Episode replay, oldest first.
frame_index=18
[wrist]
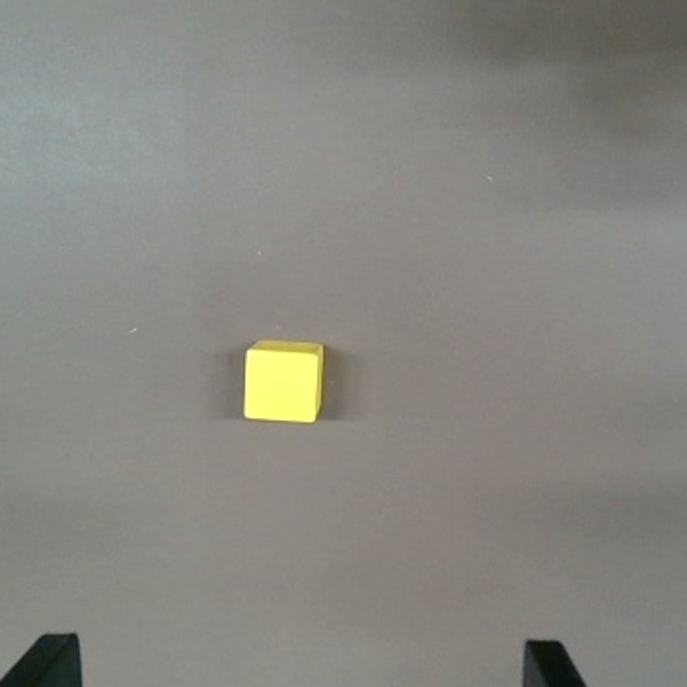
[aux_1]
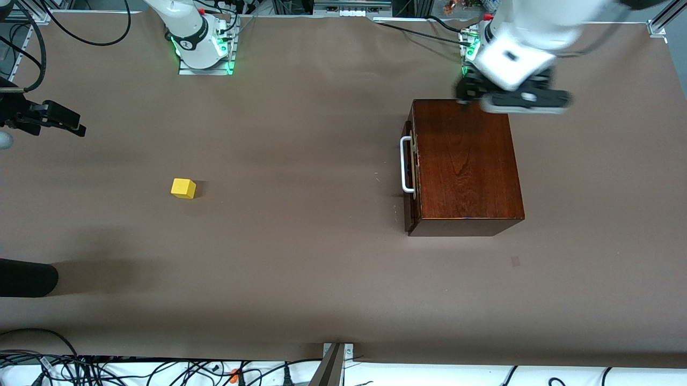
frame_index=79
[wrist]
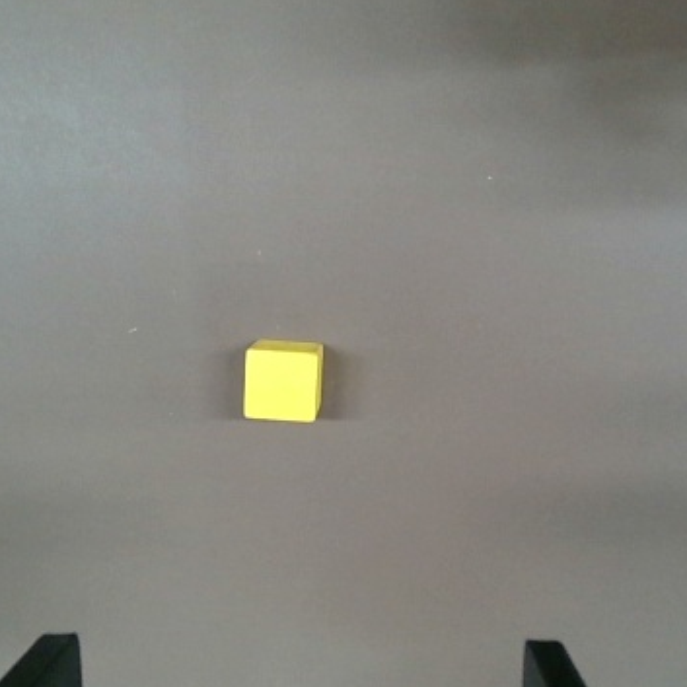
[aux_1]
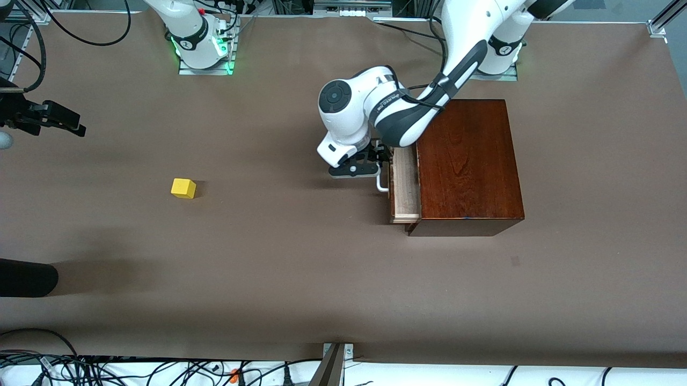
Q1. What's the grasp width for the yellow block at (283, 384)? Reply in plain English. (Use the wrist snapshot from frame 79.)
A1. Just about 0.054 m.

